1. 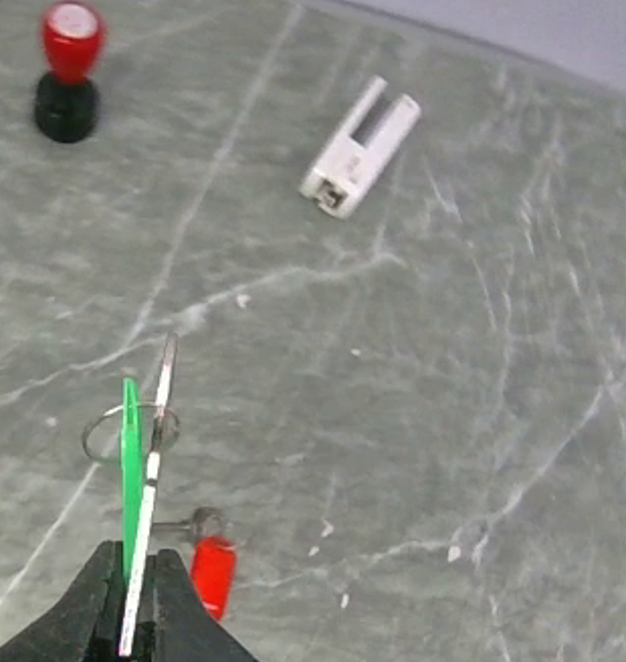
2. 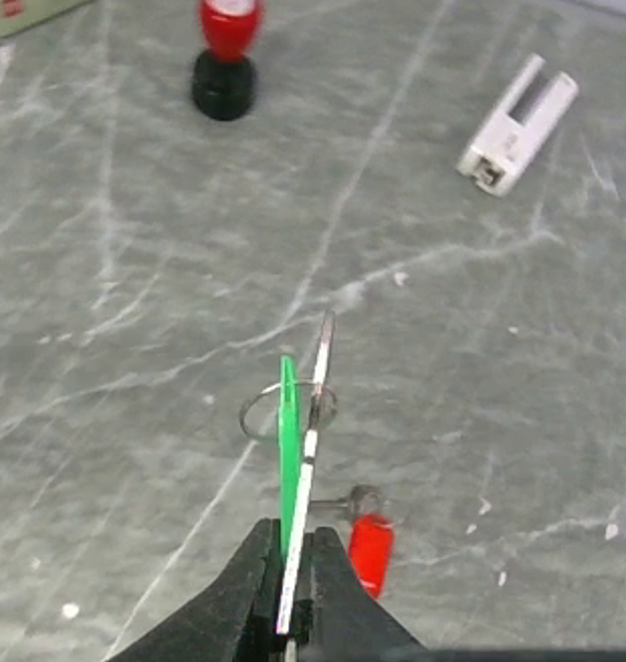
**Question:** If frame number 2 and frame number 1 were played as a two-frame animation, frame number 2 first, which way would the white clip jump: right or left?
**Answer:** left

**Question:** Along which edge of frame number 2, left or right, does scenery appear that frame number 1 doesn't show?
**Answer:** left

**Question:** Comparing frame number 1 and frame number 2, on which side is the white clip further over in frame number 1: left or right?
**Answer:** left

